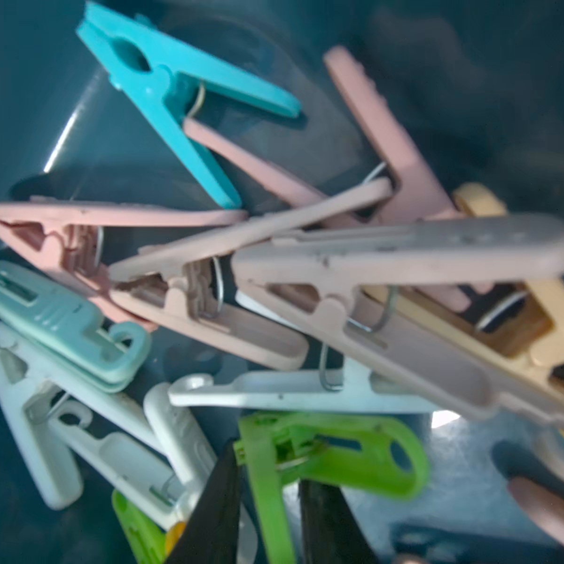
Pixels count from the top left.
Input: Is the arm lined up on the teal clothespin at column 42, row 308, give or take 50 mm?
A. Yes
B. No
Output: B
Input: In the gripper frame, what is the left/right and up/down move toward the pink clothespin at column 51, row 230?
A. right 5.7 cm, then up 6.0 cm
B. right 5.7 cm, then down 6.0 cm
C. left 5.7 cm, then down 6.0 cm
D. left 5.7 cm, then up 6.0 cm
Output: D
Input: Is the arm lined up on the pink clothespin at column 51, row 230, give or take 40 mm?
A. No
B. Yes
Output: A
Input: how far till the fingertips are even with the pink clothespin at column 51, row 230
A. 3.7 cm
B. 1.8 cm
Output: B
